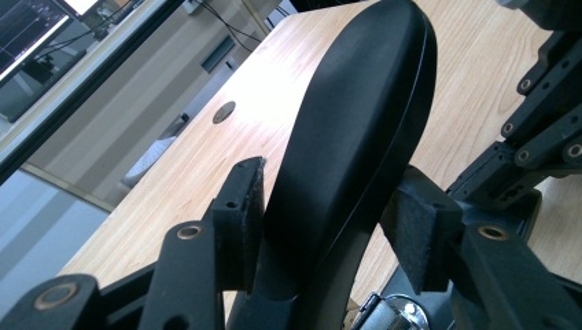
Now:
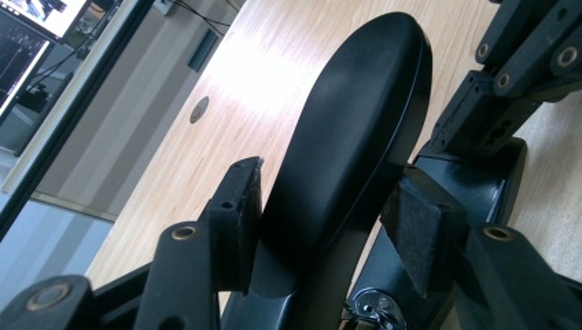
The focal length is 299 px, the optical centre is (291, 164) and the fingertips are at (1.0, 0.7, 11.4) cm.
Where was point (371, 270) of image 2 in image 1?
[398, 279]
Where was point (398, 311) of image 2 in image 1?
[424, 317]
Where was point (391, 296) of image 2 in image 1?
[417, 303]
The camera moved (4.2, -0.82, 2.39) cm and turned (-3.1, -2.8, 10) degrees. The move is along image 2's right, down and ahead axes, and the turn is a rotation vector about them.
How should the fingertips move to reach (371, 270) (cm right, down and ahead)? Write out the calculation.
In image 1: (398, 279)
Lens distortion: small
Corrected for the turn = (398, 279) rotated by (3.1, 2.8, -10) degrees = (430, 242)
Shift in x = 430 - 371 = 59 px
Pixels from centre = 430 - 291 = 139 px
Depth = (focal length * move right - pixels from centre * move ahead) / shift = (299 * 4.2 - 139 * 2.39) / 59 = (1255.8 - 332.21) / 59 = 923.59 / 59 = 15.7 cm
Right of the camera = (x - centre x) * depth / focal length = (371 - 291) * 15.7 / 299 = 4.2 cm
Down from the camera = (y - centre y) * depth / focal length = (270 - 164) * 15.7 / 299 = 5.6 cm
Offset = (right, down, depth) - fingertips = (4.2, 5.6, 15.7) - (1.0, 0.7, 11.4) = (3.2, 4.9, 4.3) cm
Between the fingers? no
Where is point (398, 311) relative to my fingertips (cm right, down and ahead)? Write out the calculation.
In image 1: (424, 317)
Lens distortion: small
Corrected for the turn = (424, 317) rotated by (3.1, 2.8, -10) degrees = (462, 274)
Shift in x = 462 - 398 = 64 px
Pixels from centre = 462 - 291 = 171 px
Depth = (focal length * move right - pixels from centre * move ahead) / shift = (299 * 4.2 - 171 * 2.39) / 64 = (1255.8 - 408.69) / 64 = 847.11 / 64 = 13.2 cm
Right of the camera = (x - centre x) * depth / focal length = (398 - 291) * 13.2 / 299 = 4.7 cm
Down from the camera = (y - centre y) * depth / focal length = (311 - 164) * 13.2 / 299 = 6.5 cm
Offset = (right, down, depth) - fingertips = (4.7, 6.5, 13.2) - (1.0, 0.7, 11.4) = (3.7, 5.8, 1.8) cm
Between the fingers? no
